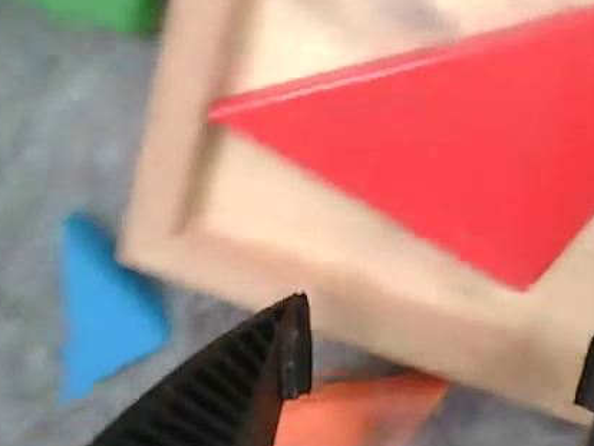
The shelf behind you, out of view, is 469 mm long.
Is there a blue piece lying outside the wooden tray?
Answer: Yes, there is.
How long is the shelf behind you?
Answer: The shelf behind you is 469 mm long.
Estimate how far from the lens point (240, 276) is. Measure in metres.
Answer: about 0.138 metres
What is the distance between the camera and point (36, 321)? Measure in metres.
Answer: about 0.164 metres
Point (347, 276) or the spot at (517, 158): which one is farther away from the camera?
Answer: point (347, 276)
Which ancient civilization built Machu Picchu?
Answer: The Inca
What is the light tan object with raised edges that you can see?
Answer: It is a shallow wooden tray.
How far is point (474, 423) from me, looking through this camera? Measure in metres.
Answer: about 0.154 metres
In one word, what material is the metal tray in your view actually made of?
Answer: Wood
